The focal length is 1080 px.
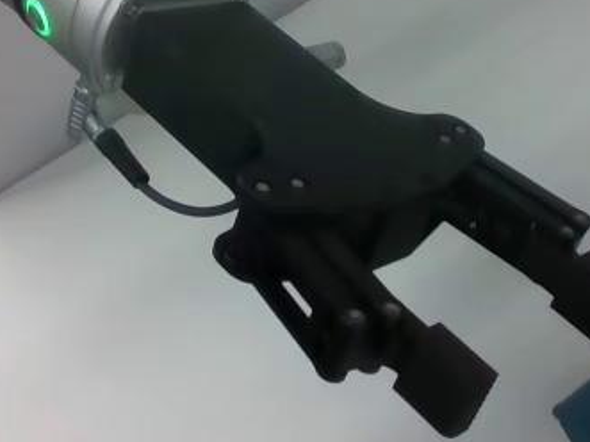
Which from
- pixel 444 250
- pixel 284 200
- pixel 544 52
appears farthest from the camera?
pixel 544 52

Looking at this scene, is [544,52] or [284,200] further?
[544,52]

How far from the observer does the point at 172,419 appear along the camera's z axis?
0.464 metres

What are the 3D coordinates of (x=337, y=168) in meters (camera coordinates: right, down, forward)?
(0.011, -0.013, 0.268)

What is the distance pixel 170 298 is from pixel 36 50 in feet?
0.801

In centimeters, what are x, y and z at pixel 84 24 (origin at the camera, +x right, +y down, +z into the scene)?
(-6.0, -5.6, 30.7)

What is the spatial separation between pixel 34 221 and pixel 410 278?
1.012ft

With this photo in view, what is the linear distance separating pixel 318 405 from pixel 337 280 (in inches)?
7.20

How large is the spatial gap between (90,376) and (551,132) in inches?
9.59

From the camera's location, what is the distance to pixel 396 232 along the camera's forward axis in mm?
275

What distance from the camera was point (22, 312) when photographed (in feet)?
1.964

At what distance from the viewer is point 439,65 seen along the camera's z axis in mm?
584

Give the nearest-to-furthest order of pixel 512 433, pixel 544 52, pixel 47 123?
pixel 512 433 → pixel 544 52 → pixel 47 123

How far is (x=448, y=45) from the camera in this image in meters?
0.595

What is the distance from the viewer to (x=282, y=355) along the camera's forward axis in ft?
1.508

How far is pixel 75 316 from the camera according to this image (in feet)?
1.862

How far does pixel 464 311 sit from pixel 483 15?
237 mm

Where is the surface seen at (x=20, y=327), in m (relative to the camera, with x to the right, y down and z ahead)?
(-0.147, 0.057, 0.586)

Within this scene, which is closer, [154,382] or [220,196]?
[154,382]

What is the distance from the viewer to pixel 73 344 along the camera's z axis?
0.547 meters

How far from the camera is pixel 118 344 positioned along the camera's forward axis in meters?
0.527

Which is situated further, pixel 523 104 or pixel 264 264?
pixel 523 104

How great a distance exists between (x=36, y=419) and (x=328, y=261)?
0.299 m
